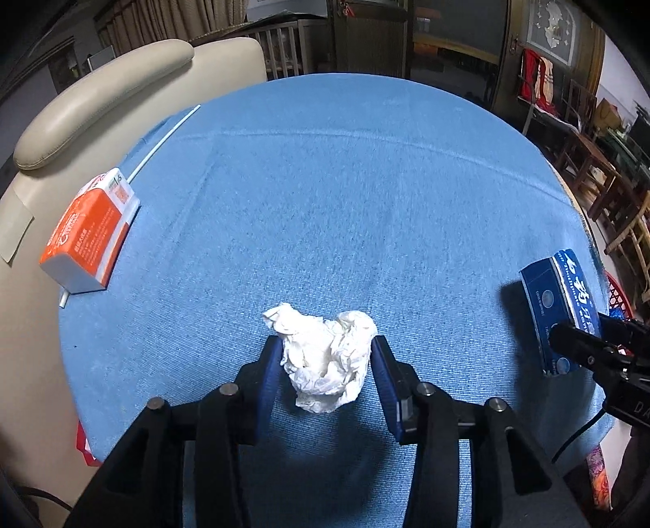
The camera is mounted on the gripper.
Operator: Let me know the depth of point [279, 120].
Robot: About 0.343 m
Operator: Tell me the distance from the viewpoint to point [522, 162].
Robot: About 0.269 m
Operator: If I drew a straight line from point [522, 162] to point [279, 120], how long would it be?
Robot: About 0.401 m
